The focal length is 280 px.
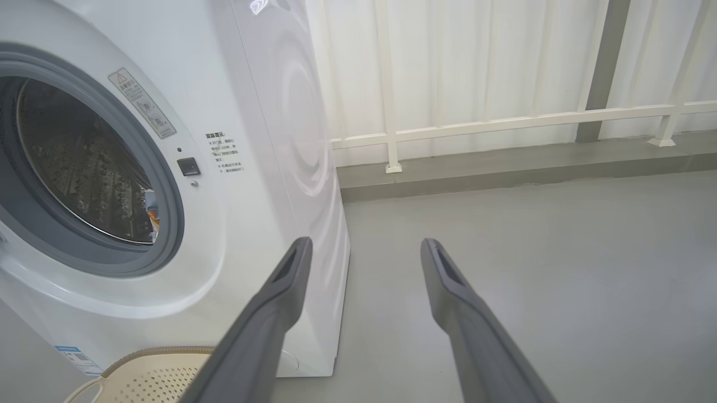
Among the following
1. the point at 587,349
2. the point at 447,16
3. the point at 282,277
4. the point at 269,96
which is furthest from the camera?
the point at 447,16

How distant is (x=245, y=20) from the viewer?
0.305 meters

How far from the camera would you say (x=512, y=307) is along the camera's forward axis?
64.6cm

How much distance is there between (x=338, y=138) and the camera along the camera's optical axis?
4.209 feet

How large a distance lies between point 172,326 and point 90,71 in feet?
1.317

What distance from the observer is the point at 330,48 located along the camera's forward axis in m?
1.153

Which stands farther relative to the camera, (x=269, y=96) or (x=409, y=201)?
(x=409, y=201)

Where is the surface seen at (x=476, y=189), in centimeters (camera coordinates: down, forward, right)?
(-14.1, 116.4, 51.5)

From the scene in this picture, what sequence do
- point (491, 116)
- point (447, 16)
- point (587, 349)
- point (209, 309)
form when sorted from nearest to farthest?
point (209, 309)
point (587, 349)
point (447, 16)
point (491, 116)

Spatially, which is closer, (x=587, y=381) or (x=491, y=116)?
(x=587, y=381)

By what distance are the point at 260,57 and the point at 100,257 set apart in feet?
1.405

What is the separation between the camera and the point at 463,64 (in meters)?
1.137

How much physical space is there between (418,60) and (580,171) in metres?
0.811

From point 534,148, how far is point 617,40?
495 mm

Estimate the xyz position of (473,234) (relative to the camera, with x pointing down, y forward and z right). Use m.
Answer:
(0.039, 0.914, 0.393)

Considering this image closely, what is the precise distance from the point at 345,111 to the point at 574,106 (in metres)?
1.018

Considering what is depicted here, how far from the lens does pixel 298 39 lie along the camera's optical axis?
0.512m

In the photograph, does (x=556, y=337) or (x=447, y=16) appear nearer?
(x=556, y=337)

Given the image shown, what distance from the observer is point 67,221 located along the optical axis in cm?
47.7

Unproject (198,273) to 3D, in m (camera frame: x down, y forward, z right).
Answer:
(0.082, 0.435, -0.249)

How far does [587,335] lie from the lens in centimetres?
55.6

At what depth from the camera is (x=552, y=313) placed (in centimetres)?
61.5

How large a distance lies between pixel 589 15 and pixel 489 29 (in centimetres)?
38.1
